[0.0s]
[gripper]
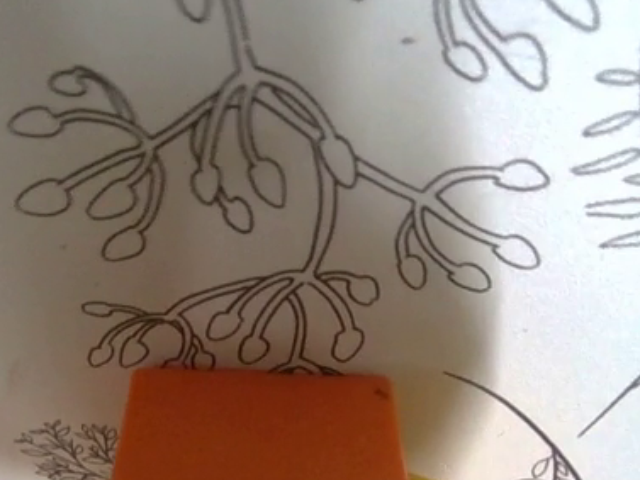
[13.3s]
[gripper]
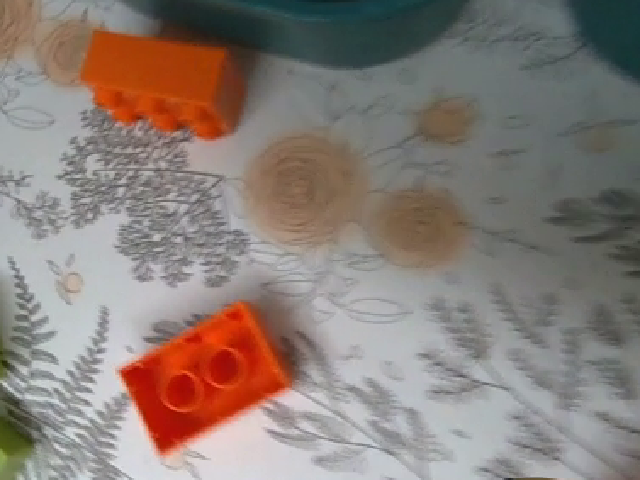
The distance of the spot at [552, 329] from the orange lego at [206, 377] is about 11 cm.
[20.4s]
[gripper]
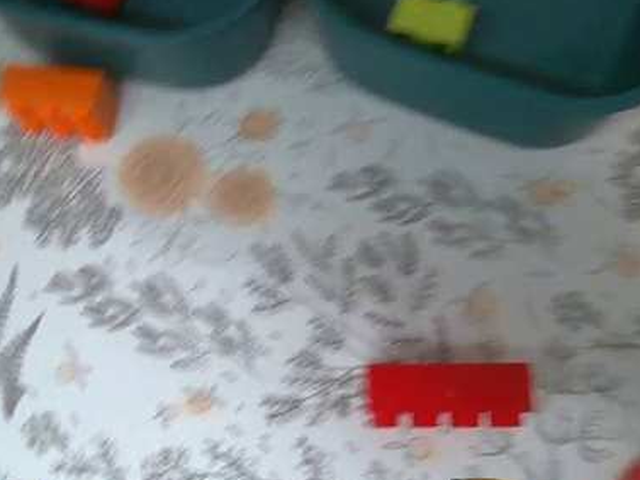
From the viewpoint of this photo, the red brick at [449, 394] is 26 cm away.
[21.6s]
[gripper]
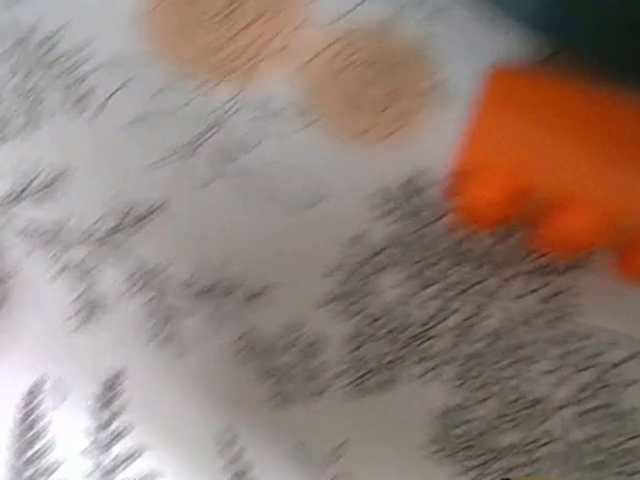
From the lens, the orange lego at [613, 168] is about 11 cm away.
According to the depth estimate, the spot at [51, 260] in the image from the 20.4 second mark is 31 cm from the camera.
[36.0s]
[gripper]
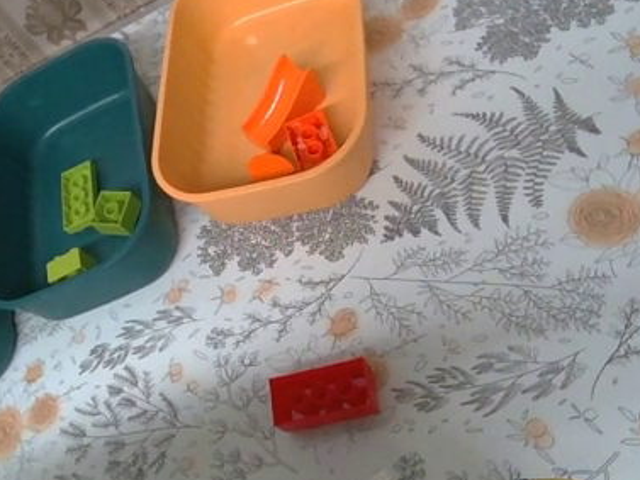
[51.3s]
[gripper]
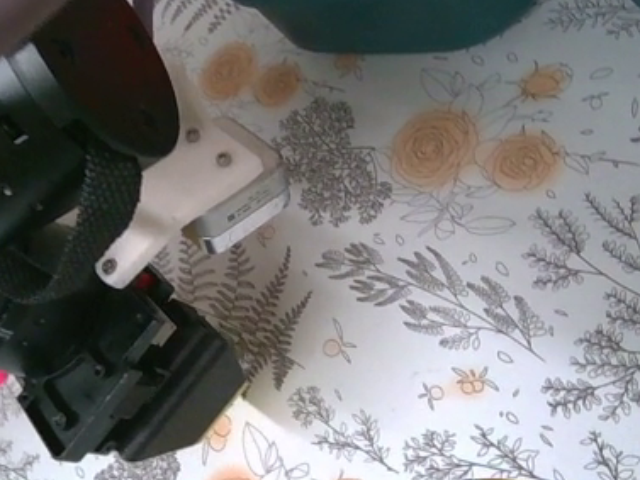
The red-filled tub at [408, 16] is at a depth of 29 cm.
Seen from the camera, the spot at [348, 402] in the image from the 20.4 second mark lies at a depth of 29 cm.
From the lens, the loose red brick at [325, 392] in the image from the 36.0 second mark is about 41 cm away.
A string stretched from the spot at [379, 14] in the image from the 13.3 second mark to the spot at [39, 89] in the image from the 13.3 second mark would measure 15 cm.
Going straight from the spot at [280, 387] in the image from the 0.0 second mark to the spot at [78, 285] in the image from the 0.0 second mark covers 3 cm.
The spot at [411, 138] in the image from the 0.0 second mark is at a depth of 6 cm.
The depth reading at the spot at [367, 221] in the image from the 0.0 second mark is 7 cm.
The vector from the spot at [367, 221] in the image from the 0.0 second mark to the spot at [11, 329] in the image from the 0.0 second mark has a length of 4 cm.
